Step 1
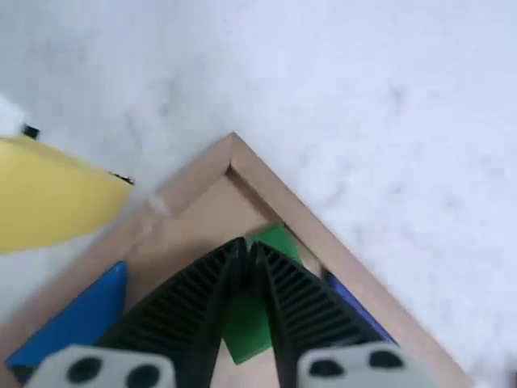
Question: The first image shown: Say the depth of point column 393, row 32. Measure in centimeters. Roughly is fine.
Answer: 16 centimeters

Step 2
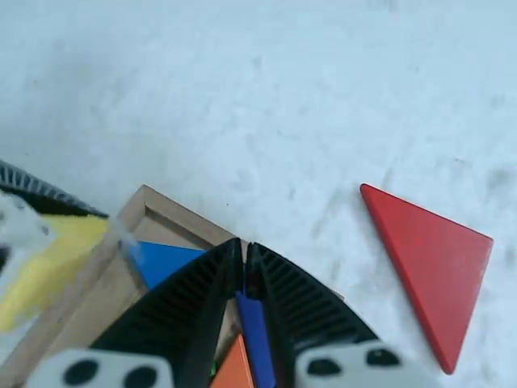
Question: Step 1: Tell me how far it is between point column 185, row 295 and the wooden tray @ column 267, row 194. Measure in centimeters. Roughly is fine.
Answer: 6 centimeters

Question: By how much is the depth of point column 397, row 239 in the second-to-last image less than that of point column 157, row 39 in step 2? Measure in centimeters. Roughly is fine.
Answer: 11 centimeters

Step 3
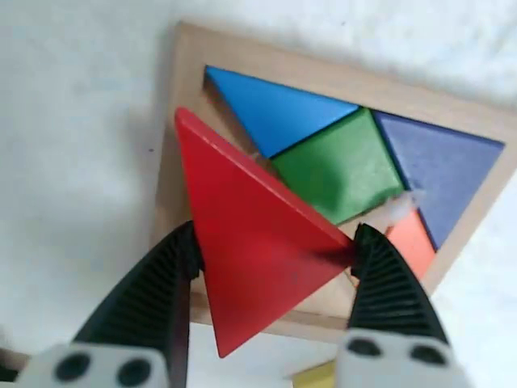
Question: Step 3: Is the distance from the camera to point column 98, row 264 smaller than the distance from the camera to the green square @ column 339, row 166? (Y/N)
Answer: N

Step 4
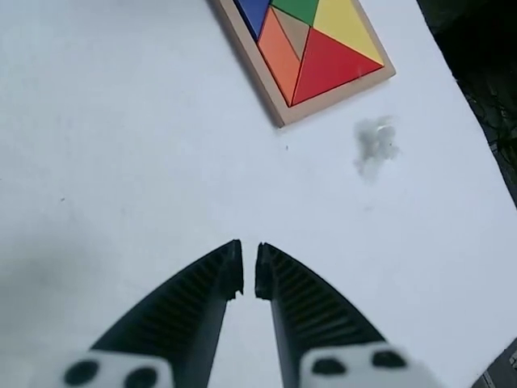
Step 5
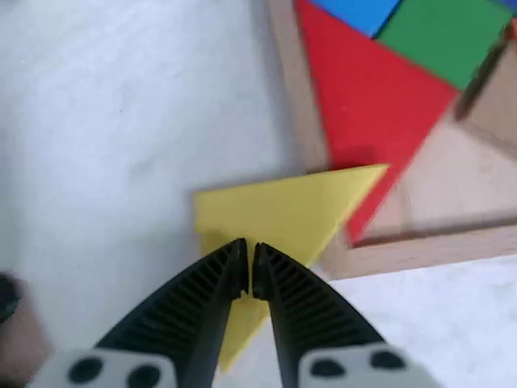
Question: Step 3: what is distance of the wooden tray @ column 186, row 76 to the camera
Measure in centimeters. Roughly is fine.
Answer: 11 centimeters

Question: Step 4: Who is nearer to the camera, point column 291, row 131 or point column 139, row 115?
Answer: Point column 139, row 115

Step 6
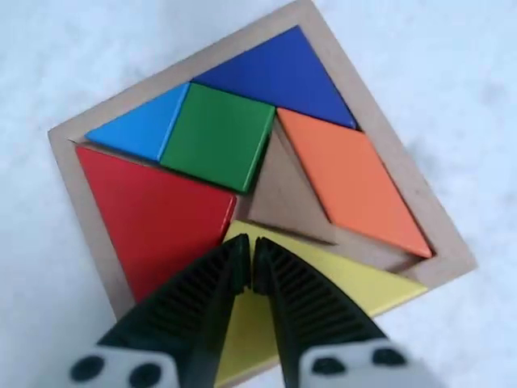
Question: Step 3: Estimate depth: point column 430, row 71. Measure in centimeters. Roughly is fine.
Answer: 12 centimeters

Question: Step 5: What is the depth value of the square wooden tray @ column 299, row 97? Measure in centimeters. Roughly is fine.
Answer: 14 centimeters

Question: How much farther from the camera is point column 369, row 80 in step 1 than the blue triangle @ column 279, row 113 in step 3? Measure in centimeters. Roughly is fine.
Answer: 4 centimeters

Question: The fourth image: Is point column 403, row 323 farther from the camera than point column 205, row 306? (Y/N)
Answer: Y

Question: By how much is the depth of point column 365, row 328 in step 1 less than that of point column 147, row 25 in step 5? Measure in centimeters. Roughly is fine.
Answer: 7 centimeters

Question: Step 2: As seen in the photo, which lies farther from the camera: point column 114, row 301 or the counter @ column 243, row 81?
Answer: The counter @ column 243, row 81

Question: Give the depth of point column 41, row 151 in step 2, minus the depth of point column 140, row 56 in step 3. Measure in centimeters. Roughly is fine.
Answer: 11 centimeters

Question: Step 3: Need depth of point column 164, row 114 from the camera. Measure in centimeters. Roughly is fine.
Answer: 12 centimeters

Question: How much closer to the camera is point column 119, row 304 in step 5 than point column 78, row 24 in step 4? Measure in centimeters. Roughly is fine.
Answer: 8 centimeters

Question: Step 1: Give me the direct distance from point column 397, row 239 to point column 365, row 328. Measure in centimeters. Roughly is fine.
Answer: 7 centimeters

